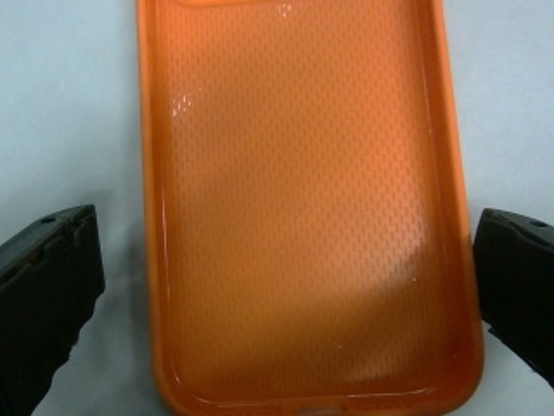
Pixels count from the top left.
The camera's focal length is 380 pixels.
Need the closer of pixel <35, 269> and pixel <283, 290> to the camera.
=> Pixel <35, 269>
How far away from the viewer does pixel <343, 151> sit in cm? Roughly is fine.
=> 10 centimeters
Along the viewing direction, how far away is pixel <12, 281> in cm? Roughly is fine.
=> 6 centimeters
